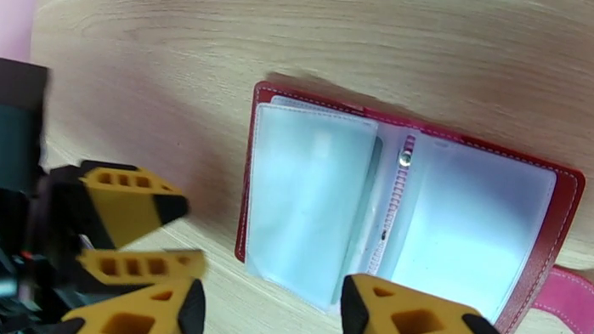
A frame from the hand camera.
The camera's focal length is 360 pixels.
1. How far is the red card holder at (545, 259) from the tool's pointing line, up or down, in the wrist camera image? (in cm) Reply in plain English.
A correction of 1.2 cm down.
2. Which direction and how far sideways to align the fingertips with the red card holder? (in cm) Reply in plain English.
Should be 10.9 cm to the right.
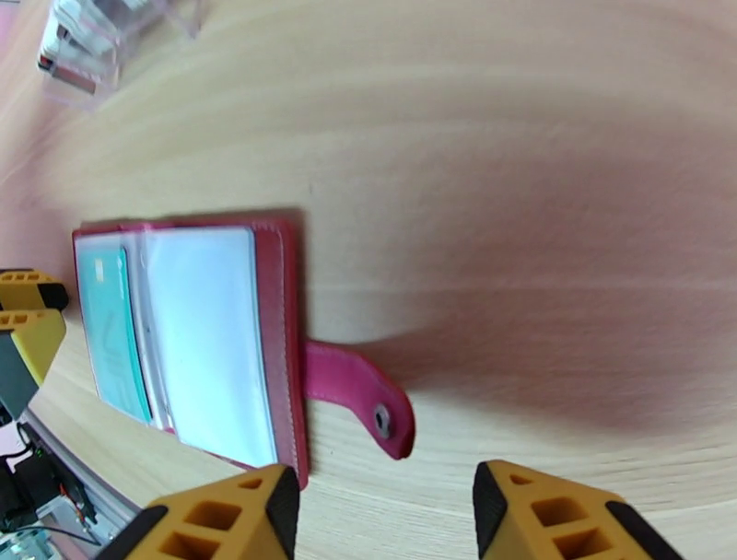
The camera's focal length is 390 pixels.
3. How far is the teal credit card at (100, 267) from the tool's pointing line, up or down, in the wrist camera image? (in cm) Reply in plain English.
A correction of 2.6 cm up.
4. Which direction and how far sideways to align the fingertips with the card holder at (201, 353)? (in cm) Reply in plain English.
Should be 7.2 cm to the left.
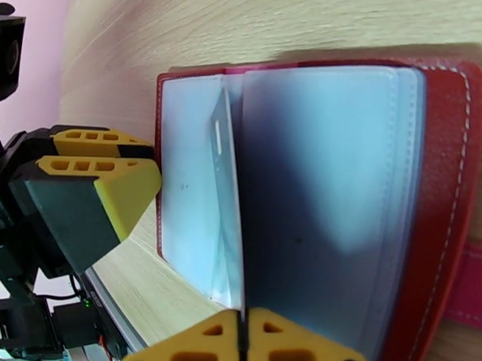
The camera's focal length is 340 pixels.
5. How far is the red card holder at (454, 79) from the tool's pointing line, up or down, in the wrist camera image? (in cm) Reply in plain English.
A correction of 7.1 cm up.
6. Which direction and how far sideways to align the fingertips with the red card holder at (454, 79)? (in cm) Reply in plain English.
Should be 4.5 cm to the right.
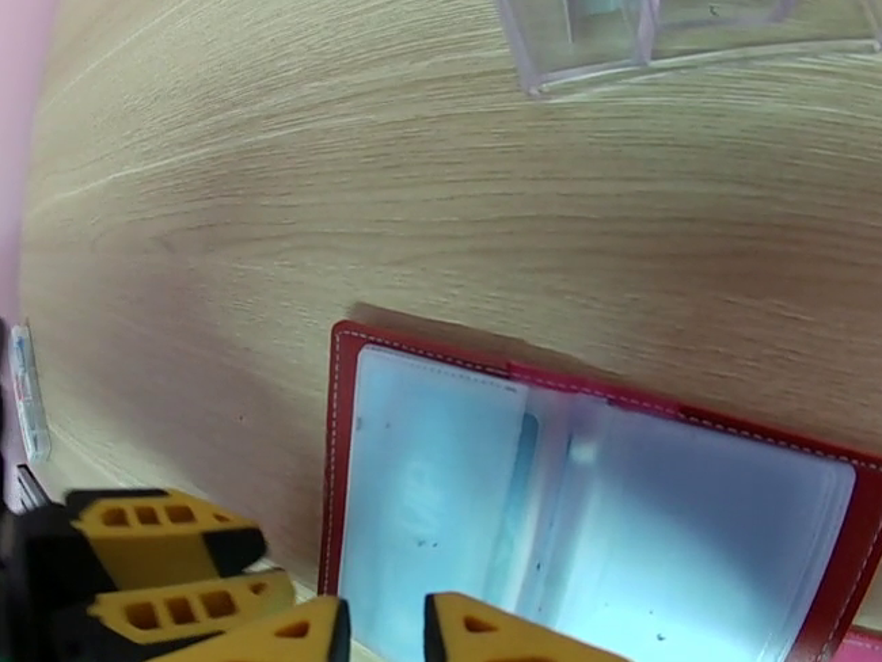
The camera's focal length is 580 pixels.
7. Which direction and how far sideways to align the fingertips with the card holder at (672, 539)? (in cm) Reply in plain English.
Should be 6.0 cm to the right.
